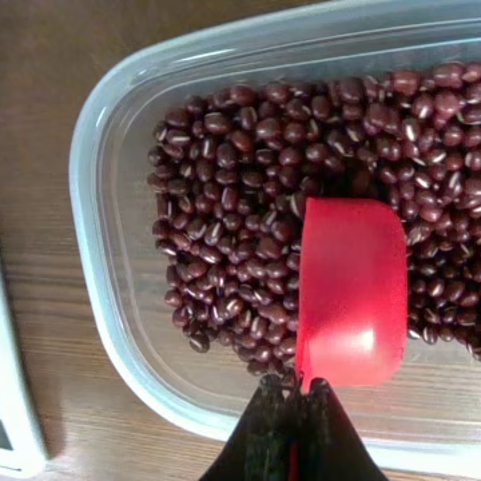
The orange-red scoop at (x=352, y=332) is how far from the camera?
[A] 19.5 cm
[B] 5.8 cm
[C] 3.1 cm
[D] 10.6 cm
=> [D] 10.6 cm
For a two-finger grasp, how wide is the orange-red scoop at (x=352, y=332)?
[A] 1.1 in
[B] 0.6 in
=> [A] 1.1 in
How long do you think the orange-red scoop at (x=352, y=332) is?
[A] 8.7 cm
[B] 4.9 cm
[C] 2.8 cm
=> [B] 4.9 cm
